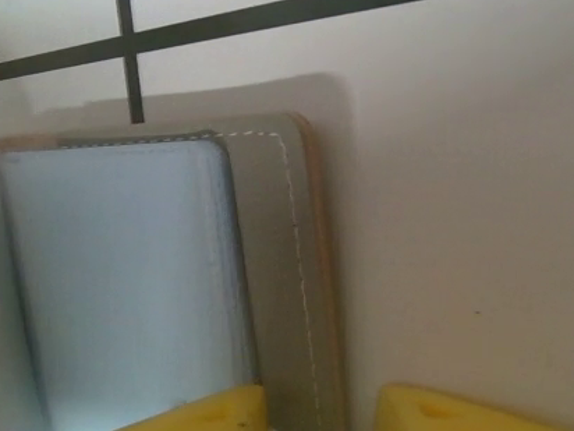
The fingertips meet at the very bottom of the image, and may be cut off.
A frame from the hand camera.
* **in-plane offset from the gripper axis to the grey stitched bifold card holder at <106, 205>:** Left 0.041m, up 0.027m.
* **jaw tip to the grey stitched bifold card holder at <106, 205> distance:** 0.054m.
